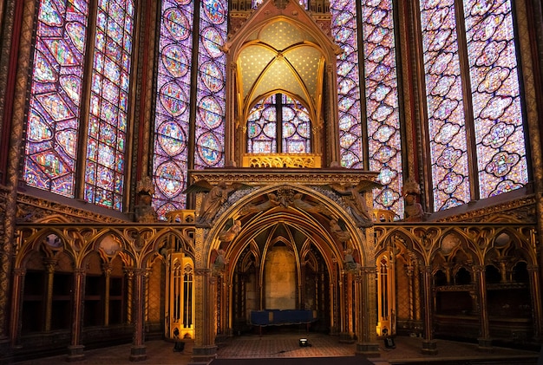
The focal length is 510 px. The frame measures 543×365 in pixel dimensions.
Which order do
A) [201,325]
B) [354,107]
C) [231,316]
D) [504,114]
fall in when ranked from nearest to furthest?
1. [201,325]
2. [504,114]
3. [231,316]
4. [354,107]

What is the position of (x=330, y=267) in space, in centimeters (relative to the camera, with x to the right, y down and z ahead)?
(204, 296, 1784)

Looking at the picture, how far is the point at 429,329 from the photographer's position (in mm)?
12609

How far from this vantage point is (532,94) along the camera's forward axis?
1306 centimetres

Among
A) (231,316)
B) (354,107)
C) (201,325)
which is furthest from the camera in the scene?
(354,107)

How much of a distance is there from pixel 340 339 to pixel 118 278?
283 inches

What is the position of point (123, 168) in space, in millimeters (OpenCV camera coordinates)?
(-4984, -468, 17266)

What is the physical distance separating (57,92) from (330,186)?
7811 mm

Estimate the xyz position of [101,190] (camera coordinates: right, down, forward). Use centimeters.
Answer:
(-525, 24, 1579)

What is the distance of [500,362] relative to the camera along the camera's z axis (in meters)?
11.3

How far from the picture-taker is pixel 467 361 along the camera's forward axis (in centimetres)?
1135

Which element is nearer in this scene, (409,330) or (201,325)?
(201,325)

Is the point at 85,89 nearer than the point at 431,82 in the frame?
Yes

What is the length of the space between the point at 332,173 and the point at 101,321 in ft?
26.4

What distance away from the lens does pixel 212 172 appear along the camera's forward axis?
41.6 ft

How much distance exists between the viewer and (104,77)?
16.3 meters

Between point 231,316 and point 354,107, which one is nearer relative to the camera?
point 231,316

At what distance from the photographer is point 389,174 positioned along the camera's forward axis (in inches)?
768

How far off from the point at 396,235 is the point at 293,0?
23.4 ft

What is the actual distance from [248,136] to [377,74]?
19.3ft

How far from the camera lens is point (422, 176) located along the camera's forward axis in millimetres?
18312

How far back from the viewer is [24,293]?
509 inches

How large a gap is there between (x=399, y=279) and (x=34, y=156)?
12.0 meters
